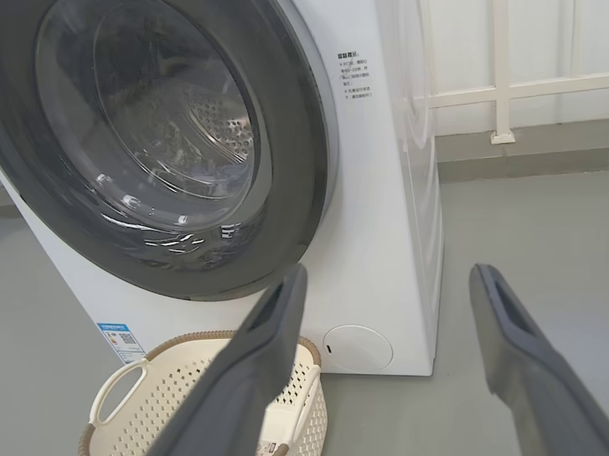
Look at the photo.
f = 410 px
**Question:** Pixel <598, 122> closer than pixel <546, 292>? (yes/no)
**Answer:** no

**Question:** Which sits in front relative to the camera, pixel <172, 199> or pixel <523, 99>?
**Answer:** Pixel <172, 199> is the nearer one.

**Question:** What distance is pixel <384, 259> from the camera at? I need it in cm.
**Answer:** Its depth is about 51.4 cm.

**Question:** Estimate the distance between the camera and pixel <518, 163>. I need it in cm.
**Answer:** Estimated at 109.9 cm.

**Question:** What is the distance between the camera and pixel <229, 106>? I need it in cm.
**Answer:** Pixel <229, 106> sits about 50.0 cm away.

